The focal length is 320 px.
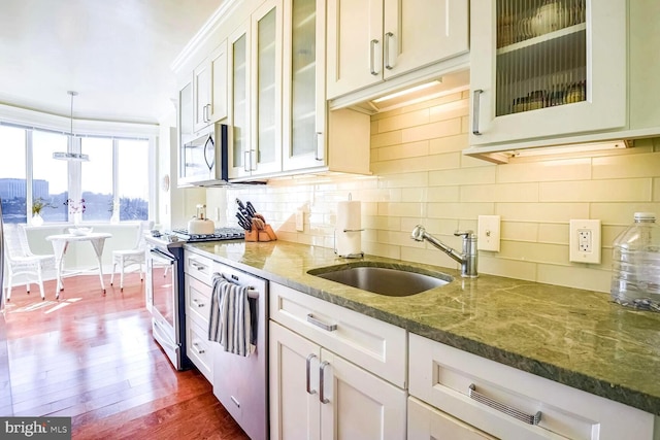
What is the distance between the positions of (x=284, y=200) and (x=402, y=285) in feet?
4.13

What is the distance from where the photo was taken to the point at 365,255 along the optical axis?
5.61 ft

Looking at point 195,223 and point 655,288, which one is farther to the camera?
point 195,223

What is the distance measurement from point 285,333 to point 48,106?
567cm

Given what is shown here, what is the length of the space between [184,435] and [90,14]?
2931mm

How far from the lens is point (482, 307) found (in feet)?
2.88

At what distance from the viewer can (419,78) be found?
1.15 m

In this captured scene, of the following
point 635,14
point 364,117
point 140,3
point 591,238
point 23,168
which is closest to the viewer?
point 635,14

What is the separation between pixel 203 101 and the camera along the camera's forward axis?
259 centimetres

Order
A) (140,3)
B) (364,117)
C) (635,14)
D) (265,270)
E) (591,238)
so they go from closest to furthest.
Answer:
(635,14), (591,238), (265,270), (364,117), (140,3)

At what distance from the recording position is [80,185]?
17.4 ft

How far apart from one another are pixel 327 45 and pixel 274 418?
1.68m

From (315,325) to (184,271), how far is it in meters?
1.43

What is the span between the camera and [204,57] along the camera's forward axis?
2.61m

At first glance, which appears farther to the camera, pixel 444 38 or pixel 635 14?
pixel 444 38

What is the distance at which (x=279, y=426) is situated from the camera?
1.30 m

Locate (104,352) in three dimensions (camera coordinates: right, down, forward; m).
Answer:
(-1.78, 1.05, 2.49)

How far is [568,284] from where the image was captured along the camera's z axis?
3.50 feet

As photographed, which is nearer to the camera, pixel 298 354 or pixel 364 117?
pixel 298 354

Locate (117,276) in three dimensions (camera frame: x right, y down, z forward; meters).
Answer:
(-3.47, 0.92, 5.14)

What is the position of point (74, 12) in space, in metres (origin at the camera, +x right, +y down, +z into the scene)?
(-1.89, -1.54, 2.34)

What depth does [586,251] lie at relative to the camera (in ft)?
3.36

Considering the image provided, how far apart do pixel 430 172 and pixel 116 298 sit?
4.21 m
